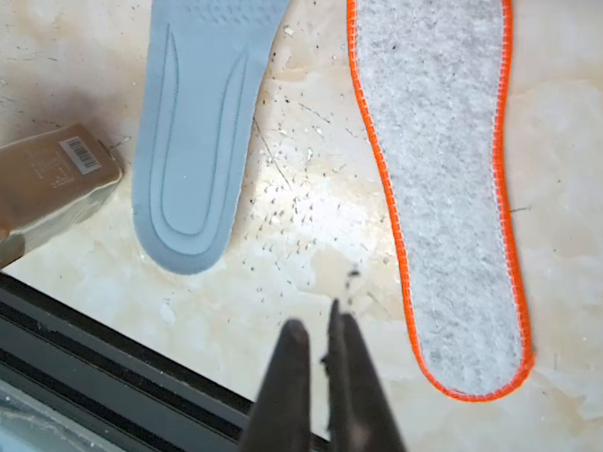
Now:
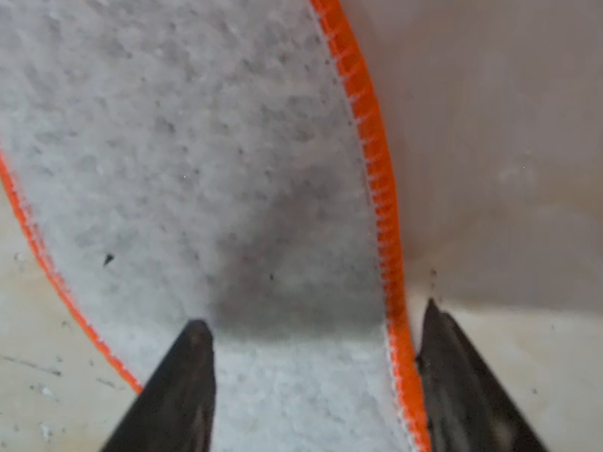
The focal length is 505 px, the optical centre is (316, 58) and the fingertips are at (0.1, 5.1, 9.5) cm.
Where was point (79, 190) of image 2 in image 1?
[383, 22]
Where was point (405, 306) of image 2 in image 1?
[505, 109]
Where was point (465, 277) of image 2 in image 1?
[536, 107]
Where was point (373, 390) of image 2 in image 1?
[481, 148]
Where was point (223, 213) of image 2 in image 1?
[440, 43]
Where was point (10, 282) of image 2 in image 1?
[325, 69]
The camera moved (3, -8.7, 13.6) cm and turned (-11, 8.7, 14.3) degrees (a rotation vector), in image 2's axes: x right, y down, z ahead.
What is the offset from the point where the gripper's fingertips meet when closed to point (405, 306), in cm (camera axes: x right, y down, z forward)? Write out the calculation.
Match in image 1: (505, 109)
Lens distortion: small
With the camera's turn undone = (505, 109) rotated by (11, -8.7, -14.3) degrees = (418, -25)
Parallax in y = -25 - 306 = -331 px
Pixels from centre = -25 - 58 = -83 px
Depth = (focal length * move down - pixels from centre * move ahead) / parallax = (505 * (-8.7) - (-83) * 13.6) / (-331) = (-4393.5 - (-1128.8)) / (-331) = -3264.7 / (-331) = 9.9 cm
Right of the camera ~ 1.7 cm
Down from the camera ~ 4.5 cm
Offset = (right, down, depth) - fingertips = (1.7, 4.5, 9.9) - (0.1, 5.1, 9.5) = (1.6, -0.6, 0.4) cm
Between the fingers? maybe
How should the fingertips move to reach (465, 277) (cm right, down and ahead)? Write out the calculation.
Match in image 1: (536, 107)
Lens distortion: small
With the camera's turn undone = (536, 107) rotated by (11, -8.7, -14.3) degrees = (445, -34)
Parallax in y = -34 - 277 = -311 px
Pixels from centre = -34 - 58 = -92 px
Depth = (focal length * move down - pixels from centre * move ahead) / parallax = (505 * (-8.7) - (-92) * 13.6) / (-311) = (-4393.5 - (-1251.2)) / (-311) = -3142.3 / (-311) = 10.1 cm
Right of the camera ~ 3.0 cm
Down from the camera ~ 4.1 cm
Offset = (right, down, depth) - fingertips = (3.0, 4.1, 10.1) - (0.1, 5.1, 9.5) = (2.9, -1.0, 0.6) cm
Between the fingers? maybe
